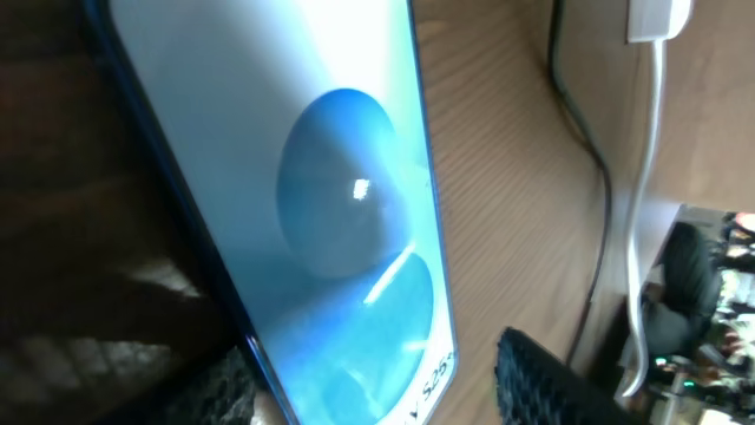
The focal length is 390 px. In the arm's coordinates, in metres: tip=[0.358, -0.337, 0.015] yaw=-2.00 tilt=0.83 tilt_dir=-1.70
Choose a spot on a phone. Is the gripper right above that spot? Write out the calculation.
Phone: at (310, 206)
Going straight down, the gripper lands at: (340, 328)
Offset right in the picture ≈ -0.009 m
Offset up in the picture ≈ 0.036 m
Picture right, in the arm's axes = (cos(yaw), sin(yaw)) = (cos(-2.00), sin(-2.00)) = (-0.416, -0.909)
Picture up, in the arm's axes = (-sin(yaw), cos(yaw)) = (0.909, -0.416)
Move = offset right · picture right + offset up · picture up = -0.009 · (-0.416, -0.909) + 0.036 · (0.909, -0.416) = (0.036, -0.007) m
Goal = tip + move = (0.358, -0.337) + (0.036, -0.007) = (0.394, -0.344) m
Distance to move = √(0.036² + (-0.007)²) = 0.037 m
Lined up (within 0.02 m)? 0.037 ≥ 0.02, so no
